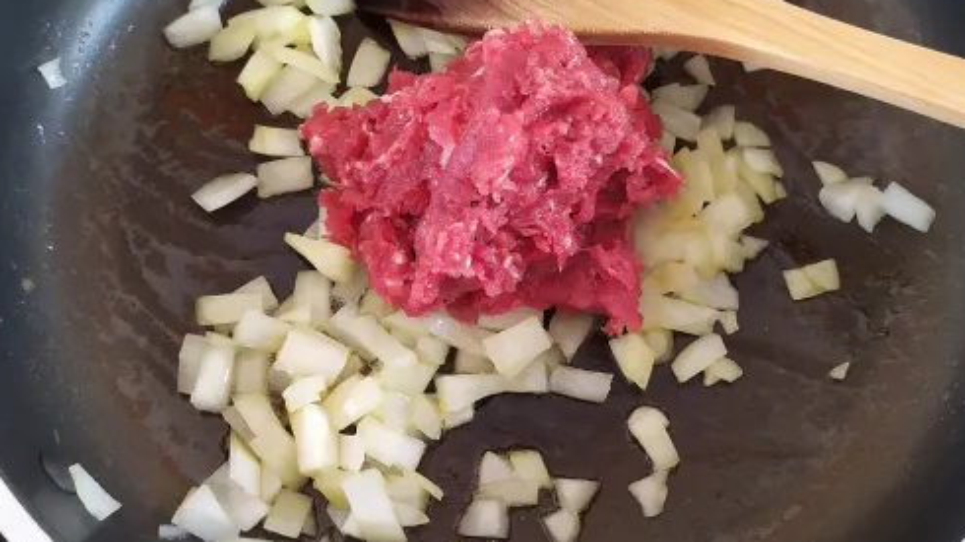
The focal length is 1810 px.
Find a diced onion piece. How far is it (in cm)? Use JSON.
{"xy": [325, 257], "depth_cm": 41.6}
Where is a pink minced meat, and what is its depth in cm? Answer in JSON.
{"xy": [499, 180], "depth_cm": 38.4}
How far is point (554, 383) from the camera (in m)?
0.41
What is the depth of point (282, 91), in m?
0.44
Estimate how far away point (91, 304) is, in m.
0.42
